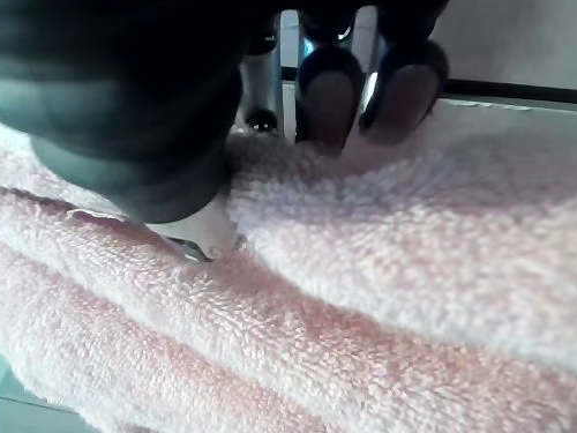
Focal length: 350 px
In this image, the depth of the surface at (531, 355) is roughly 9.8 centimeters.
The segment joining the surface at (531, 355) and the surface at (531, 424) has a length of 2.5 centimeters.
In the real scene, the surface at (279, 346) and the surface at (500, 415) are separated by 6.5 centimeters, point to point.
The distance between the camera and the surface at (500, 415) comes out to 10.4 centimeters.
Going straight from the surface at (569, 405) to the surface at (85, 247) covers 14.6 centimeters.
The z-distance from the camera to the surface at (279, 346) is 9.3 centimeters.
Seen from the camera, the surface at (531, 424) lies at a depth of 10.7 centimeters.
